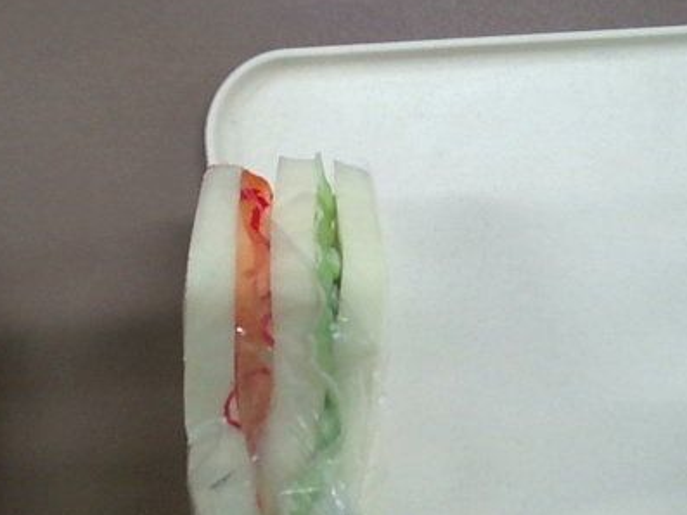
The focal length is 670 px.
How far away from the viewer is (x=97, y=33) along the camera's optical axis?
273 millimetres

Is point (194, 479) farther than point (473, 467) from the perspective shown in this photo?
No

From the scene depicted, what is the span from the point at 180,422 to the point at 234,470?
0.17 m

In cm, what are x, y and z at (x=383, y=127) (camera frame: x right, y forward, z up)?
(1.7, 27.7, 5.3)

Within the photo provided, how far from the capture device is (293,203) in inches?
6.79

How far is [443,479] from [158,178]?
0.588ft

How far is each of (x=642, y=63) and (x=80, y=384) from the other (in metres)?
0.27

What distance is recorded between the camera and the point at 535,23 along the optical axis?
10.90 inches

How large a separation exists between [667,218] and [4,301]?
0.28 m

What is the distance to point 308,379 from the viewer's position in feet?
0.46

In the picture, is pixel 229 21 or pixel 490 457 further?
pixel 490 457

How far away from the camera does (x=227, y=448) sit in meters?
0.13

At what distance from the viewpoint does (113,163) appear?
27.8 cm

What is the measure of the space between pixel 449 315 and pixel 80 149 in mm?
166

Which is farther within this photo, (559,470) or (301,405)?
(559,470)

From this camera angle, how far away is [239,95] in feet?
0.90

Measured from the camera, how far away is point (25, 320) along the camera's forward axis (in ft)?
0.93

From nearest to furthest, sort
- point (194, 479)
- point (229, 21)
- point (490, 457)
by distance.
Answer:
point (194, 479) < point (229, 21) < point (490, 457)

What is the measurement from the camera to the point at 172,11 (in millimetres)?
273

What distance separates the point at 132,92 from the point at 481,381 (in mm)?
189

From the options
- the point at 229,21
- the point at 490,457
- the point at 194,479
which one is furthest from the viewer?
the point at 490,457

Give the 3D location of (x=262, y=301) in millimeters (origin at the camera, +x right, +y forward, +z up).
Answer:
(-18, 152, -10)

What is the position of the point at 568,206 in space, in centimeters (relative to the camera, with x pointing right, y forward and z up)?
(9.6, 28.3, 2.2)
